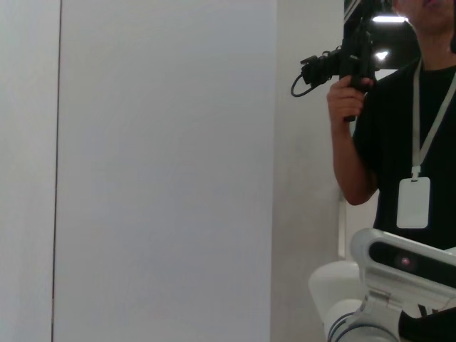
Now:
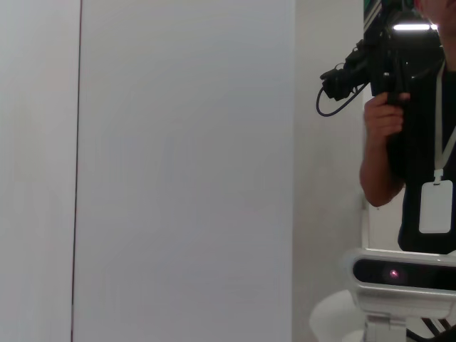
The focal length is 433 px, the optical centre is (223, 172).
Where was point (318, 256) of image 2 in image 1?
[296, 246]
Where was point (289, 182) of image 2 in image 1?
[269, 177]
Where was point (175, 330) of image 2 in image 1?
[156, 322]
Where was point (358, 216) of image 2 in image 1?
[335, 207]
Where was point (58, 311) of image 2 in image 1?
[39, 306]
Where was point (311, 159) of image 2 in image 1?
[290, 151]
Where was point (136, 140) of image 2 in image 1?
[117, 135]
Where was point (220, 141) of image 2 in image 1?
[202, 136]
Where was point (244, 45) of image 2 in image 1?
[226, 41]
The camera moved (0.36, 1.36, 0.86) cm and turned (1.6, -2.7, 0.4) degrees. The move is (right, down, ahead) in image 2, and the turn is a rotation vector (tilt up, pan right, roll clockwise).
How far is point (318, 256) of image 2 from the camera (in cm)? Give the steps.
Match in image 1: (296, 246)
Lens distortion: small
With the camera's turn undone = (296, 246) rotated by (-1.6, 2.7, -0.4) degrees = (318, 259)
Shift in y = 259 - 256 = 3 px, too small to triangulate
Depth ~ 166.1 cm
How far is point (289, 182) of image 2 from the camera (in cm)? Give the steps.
Match in image 1: (269, 177)
Lens distortion: small
With the camera's turn undone = (269, 177) rotated by (-1.6, 2.7, -0.4) degrees = (290, 189)
Shift in y = 189 - 182 = 7 px, too small to triangulate
Depth ~ 77.4 cm
